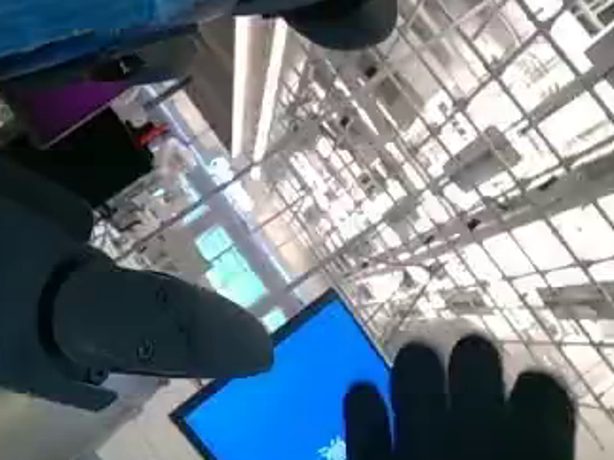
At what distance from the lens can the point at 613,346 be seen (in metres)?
5.170

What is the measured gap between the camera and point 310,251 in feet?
19.806

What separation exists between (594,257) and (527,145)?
0.896m

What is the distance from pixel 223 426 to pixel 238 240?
4.565 metres

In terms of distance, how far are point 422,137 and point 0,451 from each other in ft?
12.737

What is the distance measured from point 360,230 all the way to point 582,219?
189.4 centimetres

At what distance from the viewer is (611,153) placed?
3979 mm

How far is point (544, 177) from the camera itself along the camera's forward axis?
4.543 metres

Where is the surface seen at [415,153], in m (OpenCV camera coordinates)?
(0.803, -0.580, 5.677)

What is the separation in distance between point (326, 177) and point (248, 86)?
968mm

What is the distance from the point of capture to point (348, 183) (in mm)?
6142

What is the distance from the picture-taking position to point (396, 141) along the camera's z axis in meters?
5.849

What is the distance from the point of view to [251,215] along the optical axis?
5.884 meters

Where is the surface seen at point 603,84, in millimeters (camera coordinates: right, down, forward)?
(1433, -708, 3724)

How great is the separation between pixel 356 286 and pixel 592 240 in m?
1.990

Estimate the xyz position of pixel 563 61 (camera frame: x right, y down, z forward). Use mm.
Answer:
(1265, -835, 3783)

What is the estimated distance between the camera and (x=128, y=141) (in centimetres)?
184.5

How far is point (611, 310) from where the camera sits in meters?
4.959
